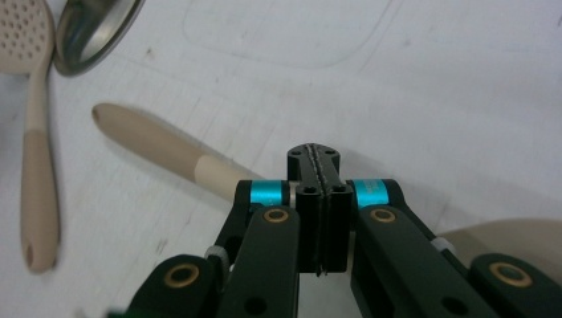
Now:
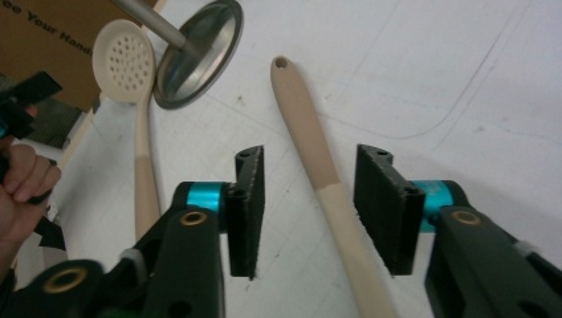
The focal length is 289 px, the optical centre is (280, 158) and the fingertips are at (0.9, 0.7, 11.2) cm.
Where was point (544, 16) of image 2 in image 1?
out of view
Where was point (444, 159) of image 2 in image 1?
[370, 81]
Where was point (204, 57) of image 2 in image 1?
[110, 11]
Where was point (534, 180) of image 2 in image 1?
[466, 91]
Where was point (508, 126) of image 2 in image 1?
[435, 36]
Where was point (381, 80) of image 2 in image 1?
[300, 7]
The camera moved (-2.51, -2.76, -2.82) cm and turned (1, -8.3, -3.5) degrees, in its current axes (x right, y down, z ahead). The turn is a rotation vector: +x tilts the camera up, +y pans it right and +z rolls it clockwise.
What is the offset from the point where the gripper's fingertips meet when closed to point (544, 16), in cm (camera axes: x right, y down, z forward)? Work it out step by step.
In image 1: out of view, so can't triangulate
Estimated depth ~ 14.0 cm
Right of the camera = (x - centre x) * depth / focal length = (544 - 280) * 14.0 / 289 = 12.8 cm
Down from the camera = (y - centre y) * depth / focal length = (16 - 158) * 14.0 / 289 = -6.9 cm
From the fingertips = (right, down, depth) - fingertips = (12.8, -6.9, 14.0) - (0.9, 0.7, 11.2) = (11.9, -7.6, 2.8) cm
Would the fingertips close on that exact spot? no
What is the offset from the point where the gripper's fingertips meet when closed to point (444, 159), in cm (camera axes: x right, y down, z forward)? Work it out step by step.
In image 1: (370, 81)
Lens distortion: small
Corrected for the turn = (370, 81) rotated by (-1, 8.3, 3.5) degrees = (423, 89)
Shift in y = 89 - 159 = -70 px
Pixels from centre = 89 - 158 = -69 px
Depth = (focal length * move down - pixels from centre * move ahead) / shift = (289 * (-2.76) - (-69) * (-2.82)) / (-70) = (-797.64 - 194.58) / (-70) = -992.22 / (-70) = 14.2 cm
Right of the camera = (x - centre x) * depth / focal length = (444 - 280) * 14.2 / 289 = 8.1 cm
Down from the camera = (y - centre y) * depth / focal length = (159 - 158) * 14.2 / 289 = 0.0 cm
From the fingertips = (right, down, depth) - fingertips = (8.1, 0.0, 14.2) - (0.9, 0.7, 11.2) = (7.2, -0.7, 3.0) cm
Would the fingertips close on that exact spot? no
